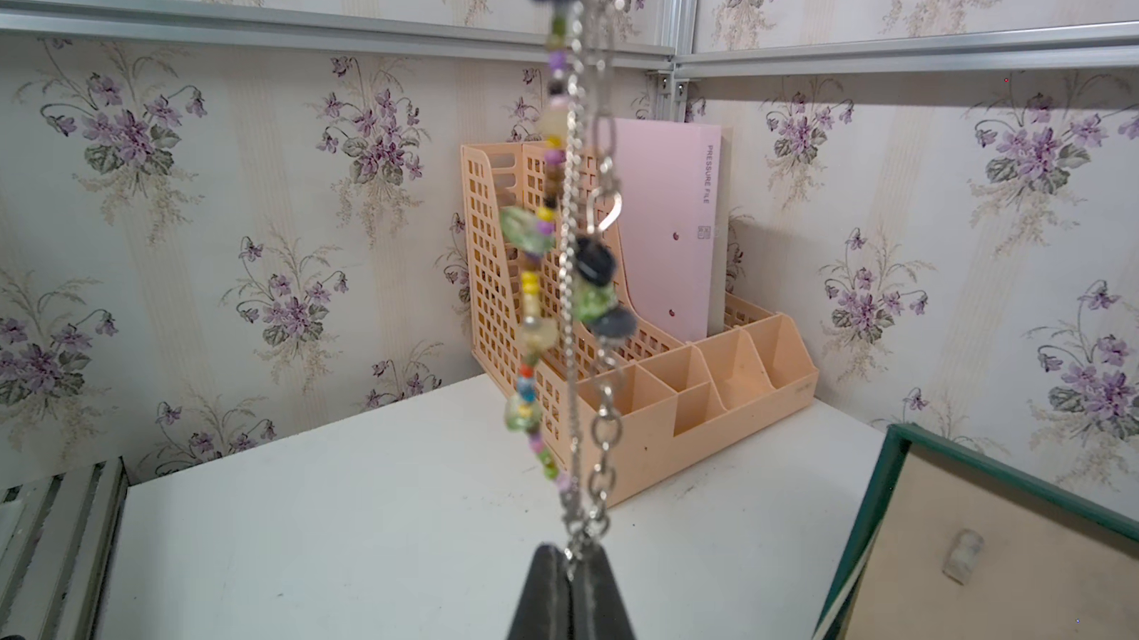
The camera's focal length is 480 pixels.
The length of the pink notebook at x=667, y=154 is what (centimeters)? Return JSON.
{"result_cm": 22.1}
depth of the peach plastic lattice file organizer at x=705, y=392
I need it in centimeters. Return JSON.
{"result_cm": 50.4}
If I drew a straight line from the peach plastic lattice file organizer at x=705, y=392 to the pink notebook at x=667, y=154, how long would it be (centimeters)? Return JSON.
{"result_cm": 23.8}
